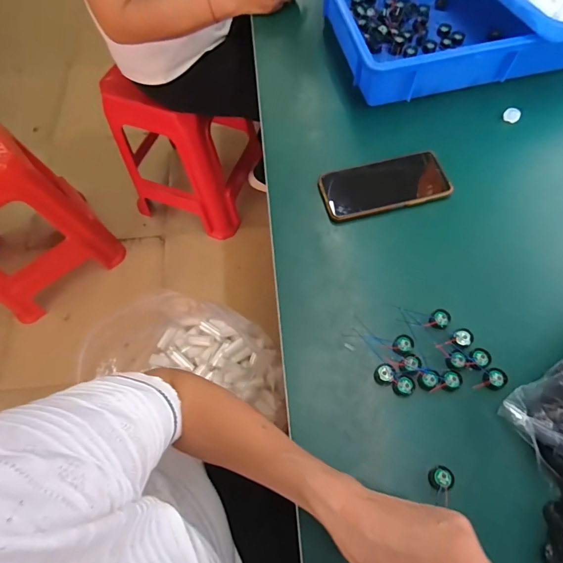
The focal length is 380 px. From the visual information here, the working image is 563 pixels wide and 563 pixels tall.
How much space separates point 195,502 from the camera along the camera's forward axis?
44.1cm

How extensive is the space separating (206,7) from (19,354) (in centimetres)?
109.5

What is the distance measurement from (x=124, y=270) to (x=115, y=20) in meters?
0.80

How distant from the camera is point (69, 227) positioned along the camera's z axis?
45.00 inches

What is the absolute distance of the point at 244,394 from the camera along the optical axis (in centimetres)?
73.0

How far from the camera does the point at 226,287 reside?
1.27 m

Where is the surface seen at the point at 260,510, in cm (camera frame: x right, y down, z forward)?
(-2.4, 27.0, 45.1)

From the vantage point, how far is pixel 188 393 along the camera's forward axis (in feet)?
1.18

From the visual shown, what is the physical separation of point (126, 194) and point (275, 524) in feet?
5.81

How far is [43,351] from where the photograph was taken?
118.9cm

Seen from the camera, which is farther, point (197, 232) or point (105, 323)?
point (197, 232)

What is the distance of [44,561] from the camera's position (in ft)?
0.54

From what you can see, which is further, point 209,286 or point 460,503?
point 209,286

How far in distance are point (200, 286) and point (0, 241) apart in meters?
0.73

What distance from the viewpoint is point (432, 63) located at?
20.33 inches

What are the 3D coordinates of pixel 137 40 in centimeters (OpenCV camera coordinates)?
(-26.3, -44.0, 69.9)

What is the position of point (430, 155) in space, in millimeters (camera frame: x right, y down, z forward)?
(202, -171, 519)

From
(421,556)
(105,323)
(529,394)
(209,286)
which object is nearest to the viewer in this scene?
(421,556)

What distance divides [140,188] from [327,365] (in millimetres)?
1072

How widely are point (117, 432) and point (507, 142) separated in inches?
23.95

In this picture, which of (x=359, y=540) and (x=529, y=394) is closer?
(x=359, y=540)

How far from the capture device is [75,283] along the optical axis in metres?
1.25

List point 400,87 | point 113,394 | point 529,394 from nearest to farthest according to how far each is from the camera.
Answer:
point 113,394 < point 529,394 < point 400,87
